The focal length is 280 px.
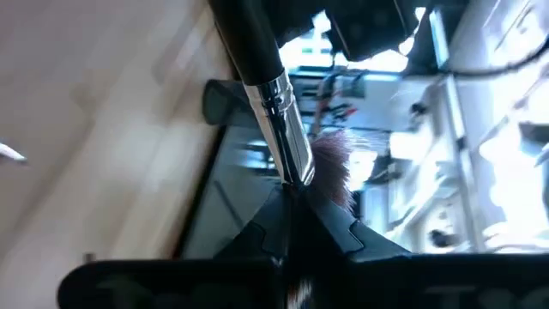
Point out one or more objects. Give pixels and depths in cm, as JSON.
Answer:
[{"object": "fluffy-headed silver-ferruled makeup brush", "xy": [279, 112], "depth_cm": 8.9}]

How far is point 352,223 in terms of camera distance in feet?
0.242

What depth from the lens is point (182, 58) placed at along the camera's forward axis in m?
0.385

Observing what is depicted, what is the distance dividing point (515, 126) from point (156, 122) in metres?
3.007

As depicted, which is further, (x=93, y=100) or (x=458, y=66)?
(x=458, y=66)

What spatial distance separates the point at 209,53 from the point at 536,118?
2.802 m

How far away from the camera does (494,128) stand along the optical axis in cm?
257.1

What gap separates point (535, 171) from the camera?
7.045 ft

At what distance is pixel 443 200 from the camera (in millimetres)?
3177

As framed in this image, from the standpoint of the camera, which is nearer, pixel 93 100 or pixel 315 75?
pixel 93 100

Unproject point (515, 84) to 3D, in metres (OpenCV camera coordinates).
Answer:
(2.117, -0.600, 2.415)

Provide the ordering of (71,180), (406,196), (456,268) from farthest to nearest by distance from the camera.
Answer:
(406,196)
(71,180)
(456,268)

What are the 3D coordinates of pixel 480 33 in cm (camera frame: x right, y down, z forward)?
(226.1, -130.6, 300.5)

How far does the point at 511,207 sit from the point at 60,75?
3.051 meters

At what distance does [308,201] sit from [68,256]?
259mm

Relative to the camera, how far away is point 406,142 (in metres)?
3.742

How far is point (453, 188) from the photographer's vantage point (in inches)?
122.21

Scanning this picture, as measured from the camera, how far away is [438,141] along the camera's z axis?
3.373m
